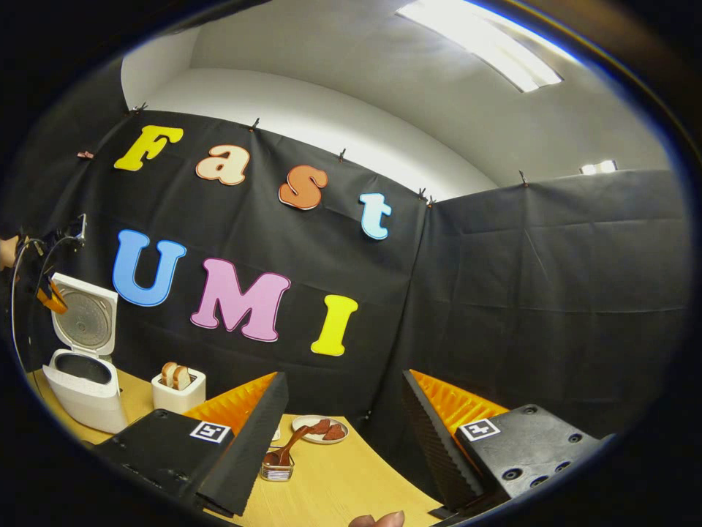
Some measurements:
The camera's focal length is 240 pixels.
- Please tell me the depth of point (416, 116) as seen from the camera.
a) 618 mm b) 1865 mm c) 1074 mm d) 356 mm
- b) 1865 mm
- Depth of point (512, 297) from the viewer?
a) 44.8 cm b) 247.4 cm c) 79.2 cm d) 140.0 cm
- c) 79.2 cm
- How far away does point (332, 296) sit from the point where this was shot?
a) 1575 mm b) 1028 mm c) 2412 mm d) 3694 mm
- b) 1028 mm
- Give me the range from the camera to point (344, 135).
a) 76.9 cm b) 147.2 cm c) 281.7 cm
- b) 147.2 cm
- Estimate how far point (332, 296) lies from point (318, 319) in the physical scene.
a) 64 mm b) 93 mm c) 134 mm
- c) 134 mm
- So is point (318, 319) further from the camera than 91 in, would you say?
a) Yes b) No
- b) No
